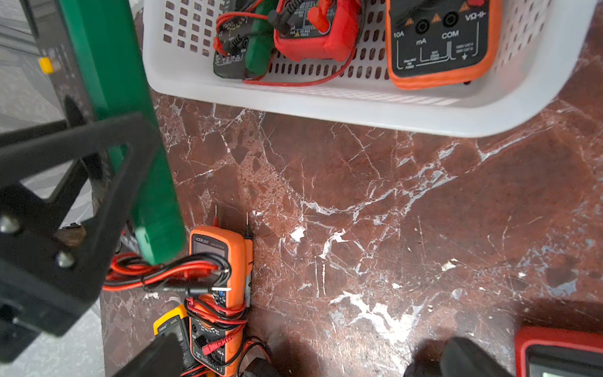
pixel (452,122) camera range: 6 inches
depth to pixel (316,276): 12 inches
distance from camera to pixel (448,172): 9 inches
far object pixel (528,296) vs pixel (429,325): pixel (429,325)
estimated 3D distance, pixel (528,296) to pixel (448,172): 4 inches
